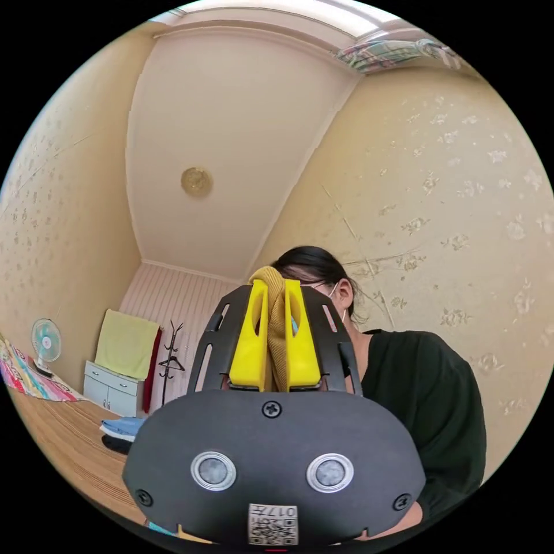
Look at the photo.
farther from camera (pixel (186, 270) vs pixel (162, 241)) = Pixel (186, 270).
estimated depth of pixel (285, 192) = 1.88 metres.
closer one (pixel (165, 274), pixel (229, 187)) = Pixel (229, 187).
